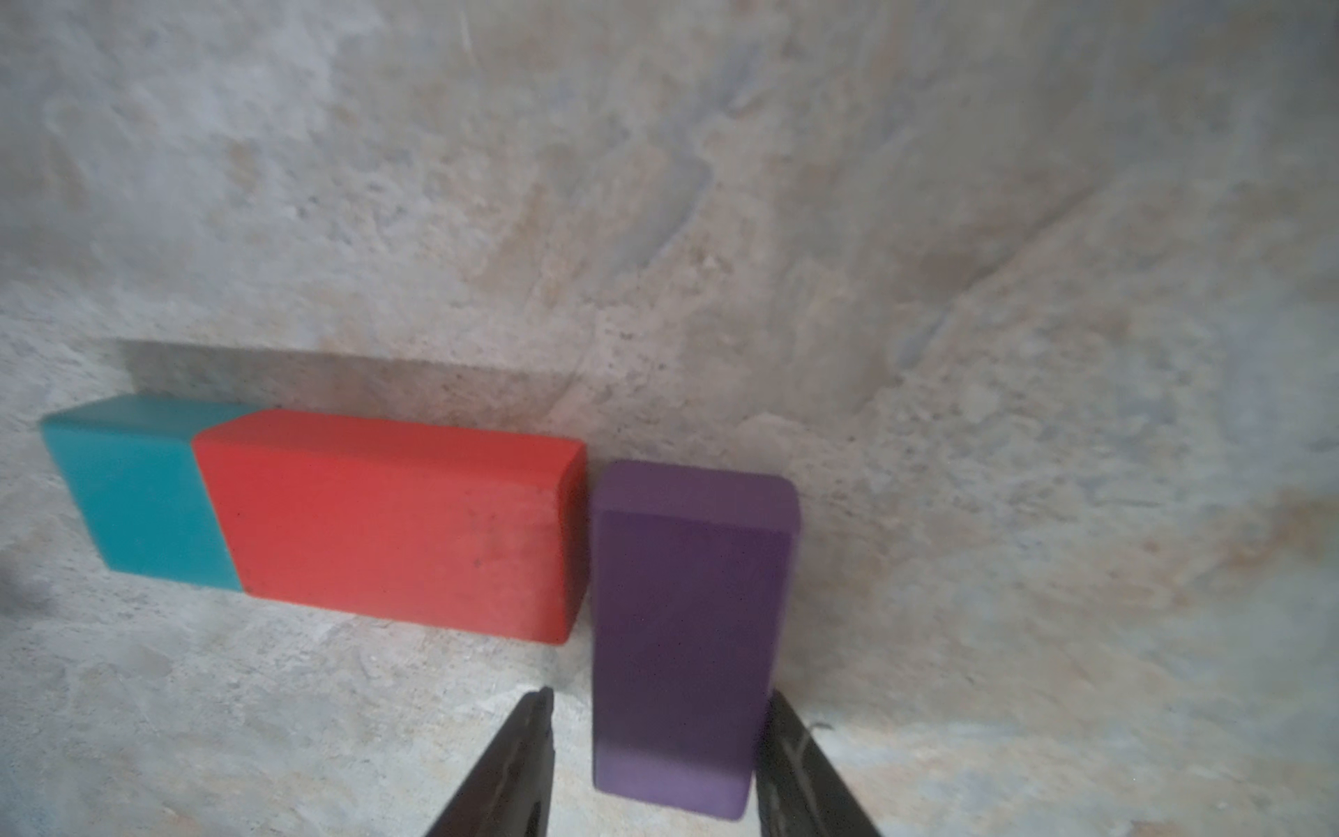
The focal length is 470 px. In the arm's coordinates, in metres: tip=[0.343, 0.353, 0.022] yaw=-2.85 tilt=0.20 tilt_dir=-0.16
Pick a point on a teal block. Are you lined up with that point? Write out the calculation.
Teal block: pixel (137, 493)
Where the gripper would land: (654, 707)
Gap right in the image ≈ -0.089 m
Gap up in the image ≈ 0.043 m
Image right, in the arm's axes = (cos(yaw), sin(yaw)) = (cos(-2.85), sin(-2.85)) = (-0.958, -0.287)
Image up, in the arm's axes = (-sin(yaw), cos(yaw)) = (0.287, -0.958)
Move = gap right × image right + gap up × image up = -0.089 × (-0.958, -0.287) + 0.043 × (0.287, -0.958) = (0.098, -0.016) m
New position = tip + move = (0.343, 0.353) + (0.098, -0.016) = (0.441, 0.337) m
Length of the move = √(0.098² + (-0.016)²) = 0.099 m
Lined up (within 0.02 m)? 0.099 ≥ 0.02, so no
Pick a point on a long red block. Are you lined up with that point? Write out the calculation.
Long red block: pixel (391, 522)
Where the gripper would land: (654, 707)
Gap right in the image ≈ -0.040 m
Gap up in the image ≈ 0.043 m
Image right, in the arm's axes = (cos(yaw), sin(yaw)) = (cos(-2.85), sin(-2.85)) = (-0.958, -0.287)
Image up, in the arm's axes = (-sin(yaw), cos(yaw)) = (0.287, -0.958)
Move = gap right × image right + gap up × image up = -0.040 × (-0.958, -0.287) + 0.043 × (0.287, -0.958) = (0.051, -0.030) m
New position = tip + move = (0.343, 0.353) + (0.051, -0.030) = (0.394, 0.323) m
Length of the move = √(0.051² + (-0.030)²) = 0.059 m
Lined up (within 0.02 m)? 0.059 ≥ 0.02, so no
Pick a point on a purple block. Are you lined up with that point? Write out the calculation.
Purple block: pixel (687, 616)
Where the gripper would land: (654, 707)
Gap right in the image ≈ 0.008 m
Gap up in the image ≈ 0.032 m
Image right, in the arm's axes = (cos(yaw), sin(yaw)) = (cos(-2.85), sin(-2.85)) = (-0.958, -0.287)
Image up, in the arm's axes = (-sin(yaw), cos(yaw)) = (0.287, -0.958)
Move = gap right × image right + gap up × image up = 0.008 × (-0.958, -0.287) + 0.032 × (0.287, -0.958) = (0.002, -0.033) m
New position = tip + move = (0.343, 0.353) + (0.002, -0.033) = (0.345, 0.320) m
Length of the move = √(0.002² + (-0.033)²) = 0.033 m
Lined up (within 0.02 m)? 0.033 ≥ 0.02, so no
